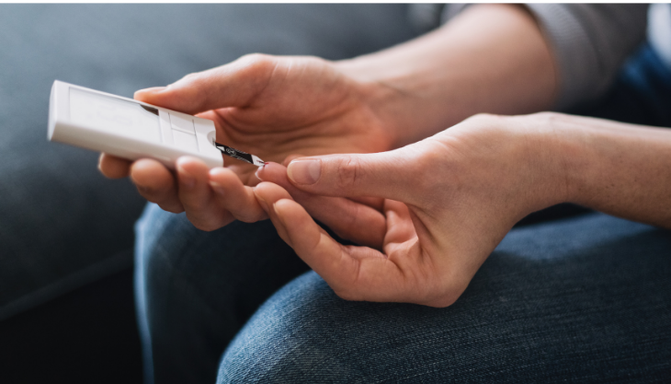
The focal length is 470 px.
- Range to the surface at [167, 252], in inches?
- 11.9 inches
- For the surface at [549, 250] and the white handheld device seen at [132, 128], how much farther from the camera is the first, in inches?
- 2.4 inches
- Find the real distance, not the image one, between the white handheld device seen at [132, 128] and the surface at [255, 68]. Measure in inches.
- 3.1 inches
- So how far away from us is the surface at [583, 168] in this picture, in inches?
- 10.8 inches
- What is the depth value of the surface at [255, 68], in inches?
- 10.7 inches
